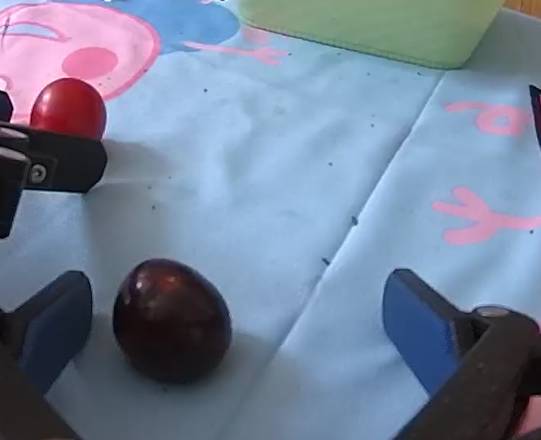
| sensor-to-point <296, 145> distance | 22.4 centimetres |
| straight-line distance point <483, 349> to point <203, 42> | 24.6 centimetres |
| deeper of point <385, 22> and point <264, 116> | Point <385, 22> |
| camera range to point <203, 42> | 29.5 centimetres |
